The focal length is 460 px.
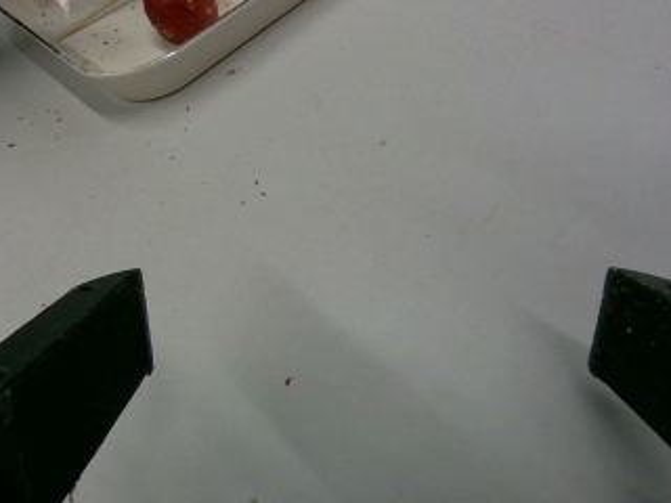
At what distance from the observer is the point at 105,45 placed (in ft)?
0.706

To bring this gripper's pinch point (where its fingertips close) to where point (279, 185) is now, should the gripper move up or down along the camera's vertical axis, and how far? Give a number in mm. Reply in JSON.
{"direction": "up", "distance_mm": 28}

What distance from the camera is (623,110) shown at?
144 millimetres

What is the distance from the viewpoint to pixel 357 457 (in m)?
0.102

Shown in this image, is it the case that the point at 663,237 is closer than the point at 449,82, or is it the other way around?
the point at 663,237

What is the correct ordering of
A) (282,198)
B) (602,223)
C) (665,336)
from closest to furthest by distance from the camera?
1. (665,336)
2. (602,223)
3. (282,198)

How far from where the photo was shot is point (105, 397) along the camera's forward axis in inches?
2.94

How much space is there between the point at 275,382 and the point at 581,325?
76 mm

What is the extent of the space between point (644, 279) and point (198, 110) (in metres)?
0.160

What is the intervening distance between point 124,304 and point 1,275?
0.101 m

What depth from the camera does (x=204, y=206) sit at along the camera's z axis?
0.151 metres

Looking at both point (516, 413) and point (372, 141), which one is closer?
point (516, 413)

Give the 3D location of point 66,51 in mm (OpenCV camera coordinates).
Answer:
(-132, -98, 219)

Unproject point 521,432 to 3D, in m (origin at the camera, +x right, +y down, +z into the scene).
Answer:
(0.040, 0.039, 0.100)

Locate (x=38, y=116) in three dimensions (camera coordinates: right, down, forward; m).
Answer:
(-0.131, -0.060, 0.197)

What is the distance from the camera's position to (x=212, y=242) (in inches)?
5.61

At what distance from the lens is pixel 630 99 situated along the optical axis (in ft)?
0.477

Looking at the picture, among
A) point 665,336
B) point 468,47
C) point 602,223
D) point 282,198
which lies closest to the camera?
point 665,336

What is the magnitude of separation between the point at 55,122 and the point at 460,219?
0.174 metres

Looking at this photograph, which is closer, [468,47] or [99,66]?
[468,47]

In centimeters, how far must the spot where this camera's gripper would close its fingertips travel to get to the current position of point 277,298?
2.8

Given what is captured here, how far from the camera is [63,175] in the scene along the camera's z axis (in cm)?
17.2

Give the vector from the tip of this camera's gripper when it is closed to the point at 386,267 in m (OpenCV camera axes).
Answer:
(0.008, -0.002, 0.015)

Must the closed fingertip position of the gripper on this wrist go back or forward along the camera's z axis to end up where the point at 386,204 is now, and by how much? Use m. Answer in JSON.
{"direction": "forward", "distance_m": 0.027}

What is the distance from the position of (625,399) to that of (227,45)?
0.603ft

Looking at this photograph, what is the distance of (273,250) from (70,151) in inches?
4.15

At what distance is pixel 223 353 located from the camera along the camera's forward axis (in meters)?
0.121
